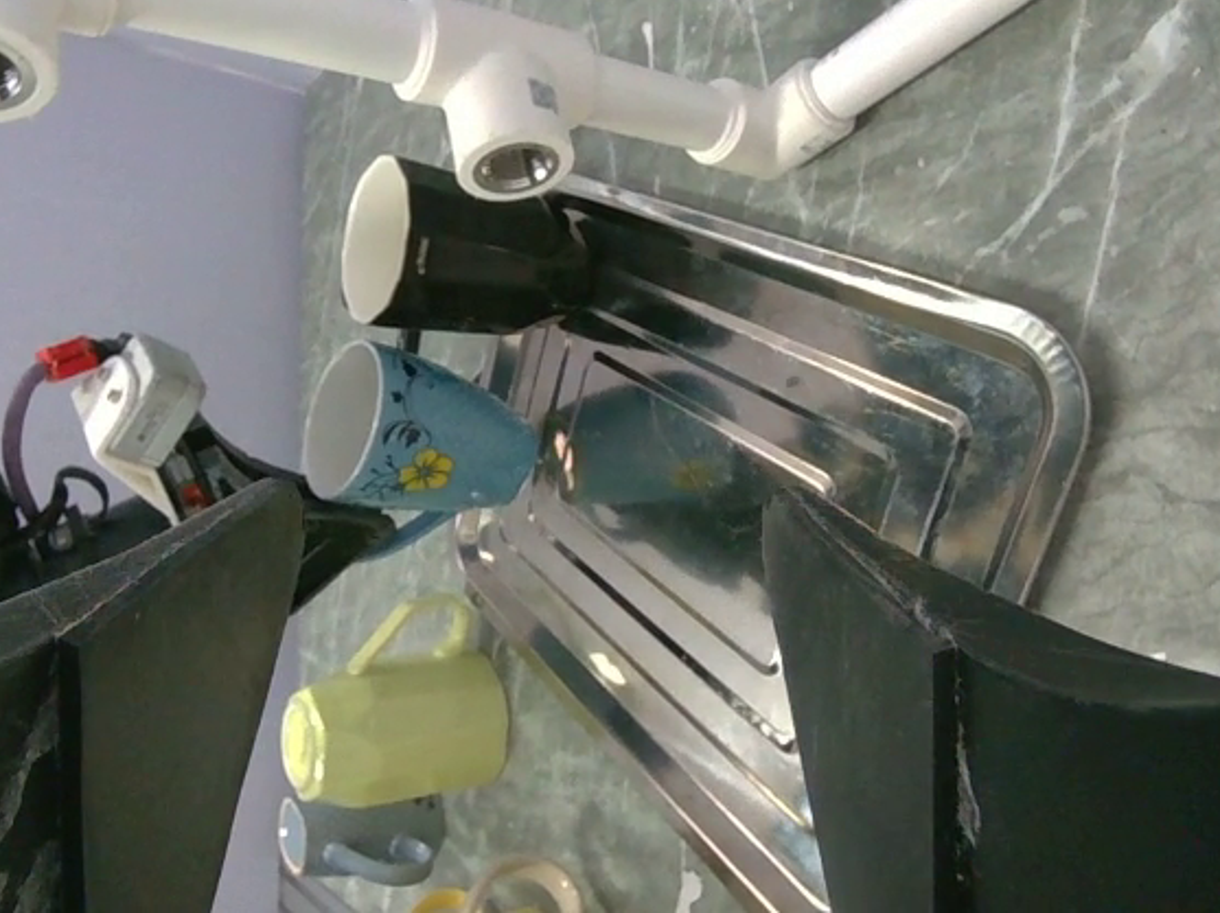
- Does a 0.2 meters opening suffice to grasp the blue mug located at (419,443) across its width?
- Yes.
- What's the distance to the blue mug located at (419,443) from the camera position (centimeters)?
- 46.5 centimeters.
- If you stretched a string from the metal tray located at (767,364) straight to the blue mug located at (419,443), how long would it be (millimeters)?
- 173 millimeters.
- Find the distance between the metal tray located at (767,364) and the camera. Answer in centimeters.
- 40.2 centimeters.
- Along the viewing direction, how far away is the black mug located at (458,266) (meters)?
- 0.454 meters.
